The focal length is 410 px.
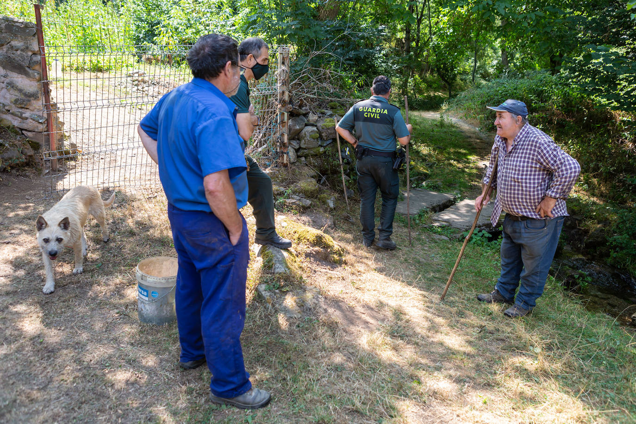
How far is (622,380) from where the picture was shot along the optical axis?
3150 mm

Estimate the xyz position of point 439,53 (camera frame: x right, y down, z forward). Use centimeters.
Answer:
(576, -757, 1950)

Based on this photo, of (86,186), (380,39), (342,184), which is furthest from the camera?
(380,39)

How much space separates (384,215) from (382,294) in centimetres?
166

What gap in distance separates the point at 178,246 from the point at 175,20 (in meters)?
13.2

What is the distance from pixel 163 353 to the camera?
3180 mm

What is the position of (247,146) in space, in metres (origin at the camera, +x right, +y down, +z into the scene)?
(-1.26, -1.17, 7.34)

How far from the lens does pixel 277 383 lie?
9.70 ft

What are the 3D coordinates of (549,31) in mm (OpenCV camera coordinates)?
(4721, -3682, 8367)

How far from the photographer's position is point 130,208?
18.3ft

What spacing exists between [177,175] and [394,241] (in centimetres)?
435

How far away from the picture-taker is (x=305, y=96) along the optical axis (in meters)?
7.74

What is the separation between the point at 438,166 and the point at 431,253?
5.23 metres

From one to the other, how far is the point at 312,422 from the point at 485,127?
1342cm

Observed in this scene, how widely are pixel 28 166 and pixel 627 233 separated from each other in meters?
10.2

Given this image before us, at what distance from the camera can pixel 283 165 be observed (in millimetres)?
7141

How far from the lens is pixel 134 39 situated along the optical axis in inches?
521

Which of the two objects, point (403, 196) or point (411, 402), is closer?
point (411, 402)

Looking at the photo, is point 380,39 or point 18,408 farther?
point 380,39

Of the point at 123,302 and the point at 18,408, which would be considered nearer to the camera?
the point at 18,408

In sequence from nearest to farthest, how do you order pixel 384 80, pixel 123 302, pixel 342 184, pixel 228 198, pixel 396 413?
pixel 228 198, pixel 396 413, pixel 123 302, pixel 384 80, pixel 342 184

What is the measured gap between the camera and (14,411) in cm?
249

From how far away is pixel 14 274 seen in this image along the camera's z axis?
4.06 metres
